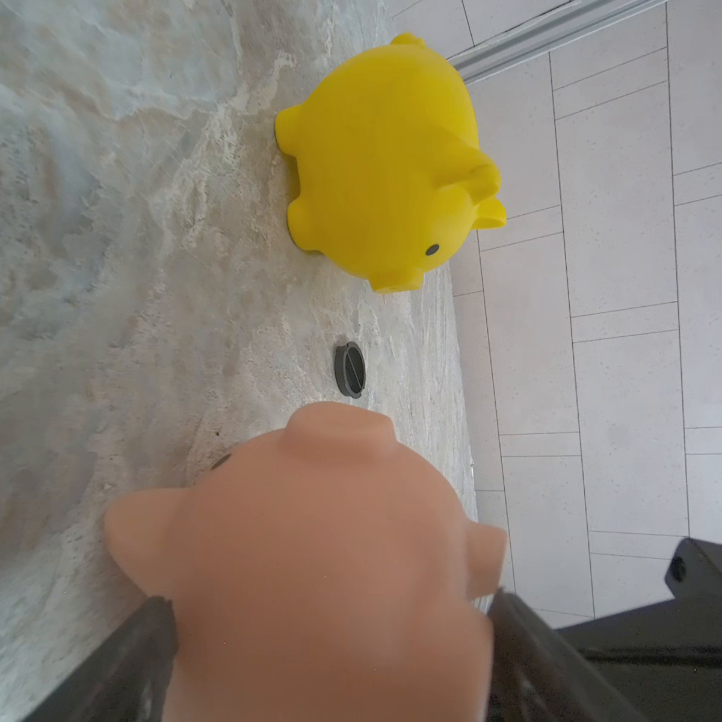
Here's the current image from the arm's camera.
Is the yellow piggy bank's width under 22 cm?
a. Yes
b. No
a
